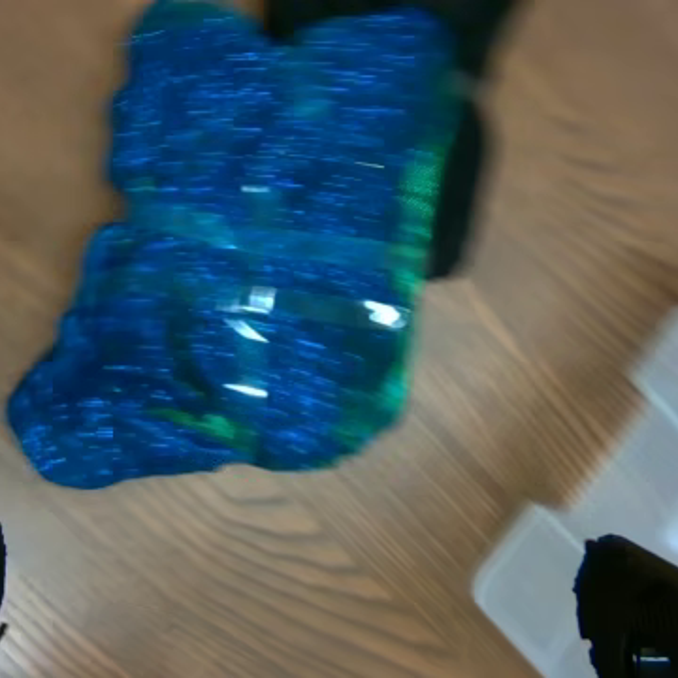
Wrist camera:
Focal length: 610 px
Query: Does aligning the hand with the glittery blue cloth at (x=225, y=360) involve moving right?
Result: no
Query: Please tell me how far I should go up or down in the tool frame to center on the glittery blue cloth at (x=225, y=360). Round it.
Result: 3 inches down
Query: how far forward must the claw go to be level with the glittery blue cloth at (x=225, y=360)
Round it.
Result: 8 inches
